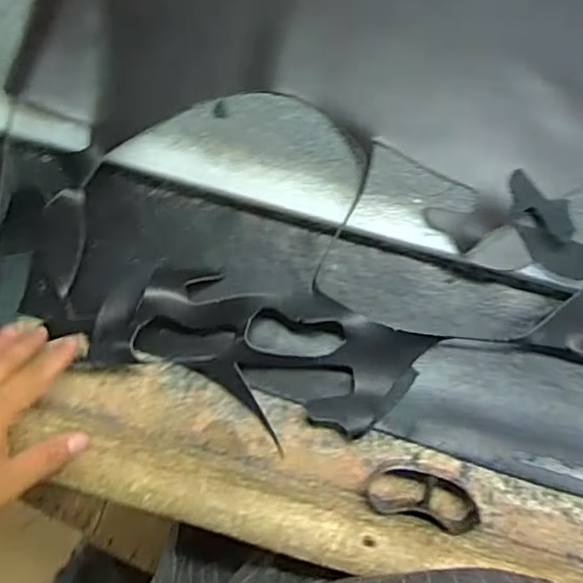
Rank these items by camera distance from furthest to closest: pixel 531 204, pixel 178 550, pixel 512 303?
1. pixel 178 550
2. pixel 512 303
3. pixel 531 204

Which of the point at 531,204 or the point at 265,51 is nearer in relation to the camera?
the point at 531,204

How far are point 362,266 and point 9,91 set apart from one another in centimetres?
31.6

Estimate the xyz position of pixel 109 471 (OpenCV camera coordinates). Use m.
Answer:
(-0.125, 0.122, 0.462)

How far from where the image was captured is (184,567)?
612mm

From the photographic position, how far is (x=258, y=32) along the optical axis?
1.601 ft

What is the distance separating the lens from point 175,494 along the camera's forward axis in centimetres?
45.5

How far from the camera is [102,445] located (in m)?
0.469

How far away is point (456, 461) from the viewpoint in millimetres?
471

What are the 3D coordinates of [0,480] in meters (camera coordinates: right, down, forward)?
(-0.174, 0.111, 0.410)

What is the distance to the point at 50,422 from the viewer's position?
481mm

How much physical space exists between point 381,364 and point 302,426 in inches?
3.09

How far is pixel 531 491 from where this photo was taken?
1.517ft

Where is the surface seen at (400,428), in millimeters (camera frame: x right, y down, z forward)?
(84, 101, 470)

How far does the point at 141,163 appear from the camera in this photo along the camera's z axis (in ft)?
1.626

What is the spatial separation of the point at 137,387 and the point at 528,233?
32.6 cm

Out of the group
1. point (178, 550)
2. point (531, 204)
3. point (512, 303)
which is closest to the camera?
point (531, 204)

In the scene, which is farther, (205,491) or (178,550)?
(178,550)

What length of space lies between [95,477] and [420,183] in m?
0.318

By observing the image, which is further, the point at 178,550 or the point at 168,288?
the point at 178,550

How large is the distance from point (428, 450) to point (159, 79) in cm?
36.4

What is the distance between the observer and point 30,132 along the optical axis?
0.503 m

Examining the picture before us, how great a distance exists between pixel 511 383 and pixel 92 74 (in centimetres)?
41.4
